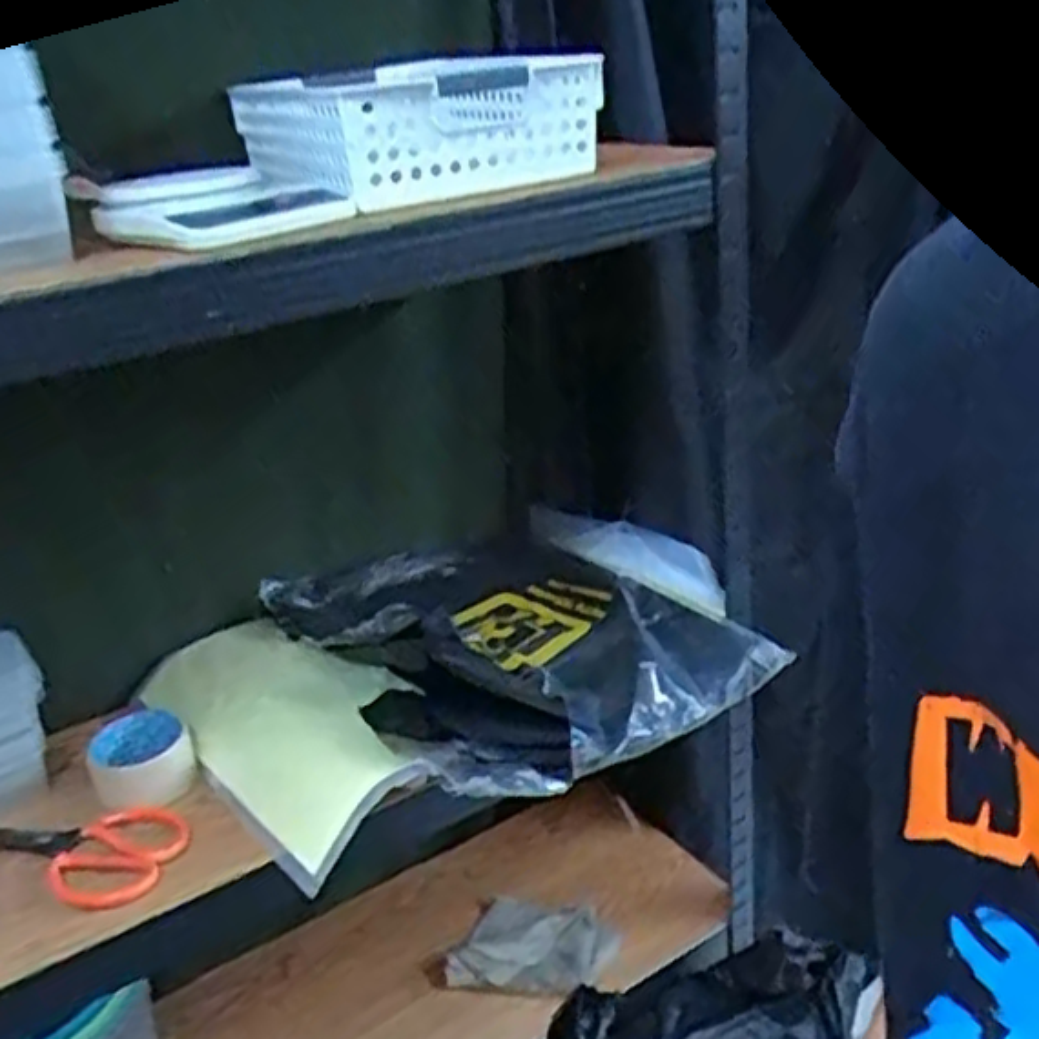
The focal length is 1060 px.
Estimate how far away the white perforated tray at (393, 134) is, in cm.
85.3
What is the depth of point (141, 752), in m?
0.890
